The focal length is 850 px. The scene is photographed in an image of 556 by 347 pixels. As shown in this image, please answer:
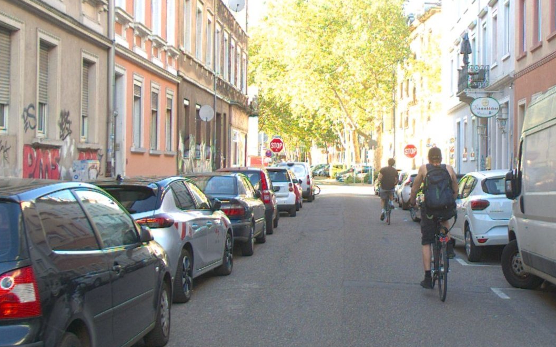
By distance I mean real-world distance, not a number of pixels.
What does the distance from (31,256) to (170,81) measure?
956 inches

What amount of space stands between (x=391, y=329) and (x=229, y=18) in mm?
35885

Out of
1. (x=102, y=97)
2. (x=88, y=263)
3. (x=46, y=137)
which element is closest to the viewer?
(x=88, y=263)

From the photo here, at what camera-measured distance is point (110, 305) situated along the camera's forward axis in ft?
18.6

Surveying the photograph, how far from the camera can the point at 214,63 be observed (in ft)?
126

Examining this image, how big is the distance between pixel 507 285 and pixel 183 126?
2094 cm

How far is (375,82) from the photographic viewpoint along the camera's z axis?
75.7 metres

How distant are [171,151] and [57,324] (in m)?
25.0

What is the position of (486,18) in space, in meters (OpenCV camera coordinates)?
(8.93, -6.36, 35.82)

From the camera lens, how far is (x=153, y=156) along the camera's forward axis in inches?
1048

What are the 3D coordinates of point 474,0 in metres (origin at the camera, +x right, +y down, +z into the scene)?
(9.21, -7.79, 39.22)

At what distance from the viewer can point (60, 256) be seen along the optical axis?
5235 millimetres

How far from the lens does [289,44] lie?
74680 mm

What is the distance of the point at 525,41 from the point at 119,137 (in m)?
14.1

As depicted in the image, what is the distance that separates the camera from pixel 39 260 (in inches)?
195

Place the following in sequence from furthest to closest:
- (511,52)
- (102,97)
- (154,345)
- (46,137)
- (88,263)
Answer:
(511,52), (102,97), (46,137), (154,345), (88,263)

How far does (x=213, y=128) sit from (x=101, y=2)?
17849mm

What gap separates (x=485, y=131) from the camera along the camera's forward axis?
34.3 m

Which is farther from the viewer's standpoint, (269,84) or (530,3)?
(269,84)

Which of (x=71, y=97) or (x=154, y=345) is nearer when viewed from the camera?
(x=154, y=345)

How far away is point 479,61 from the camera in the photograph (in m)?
37.4

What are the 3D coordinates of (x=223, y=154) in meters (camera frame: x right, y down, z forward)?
(-2.57, -0.88, 41.30)

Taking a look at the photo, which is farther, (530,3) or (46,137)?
(530,3)
